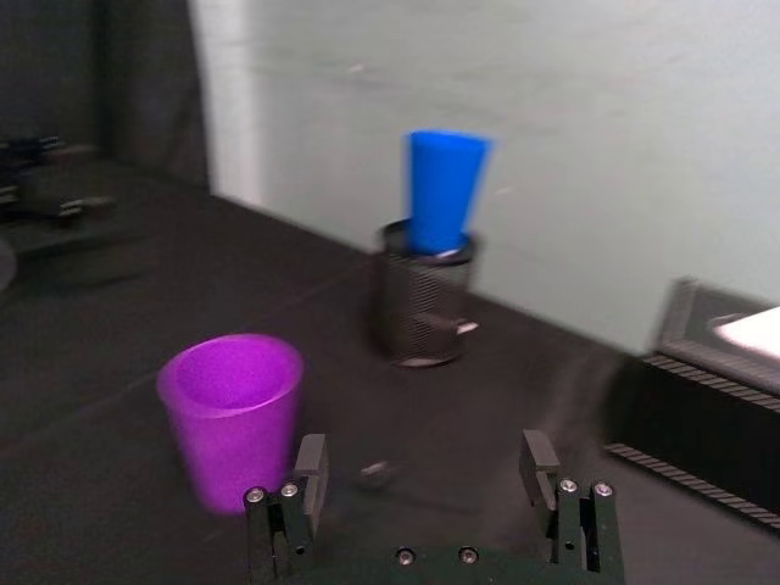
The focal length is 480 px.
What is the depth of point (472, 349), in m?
0.429
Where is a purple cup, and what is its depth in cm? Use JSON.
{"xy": [228, 390], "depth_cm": 27.8}
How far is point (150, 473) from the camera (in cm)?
28.0
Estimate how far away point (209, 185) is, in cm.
96.9
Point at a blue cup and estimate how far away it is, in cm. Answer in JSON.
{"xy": [445, 159], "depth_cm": 33.1}
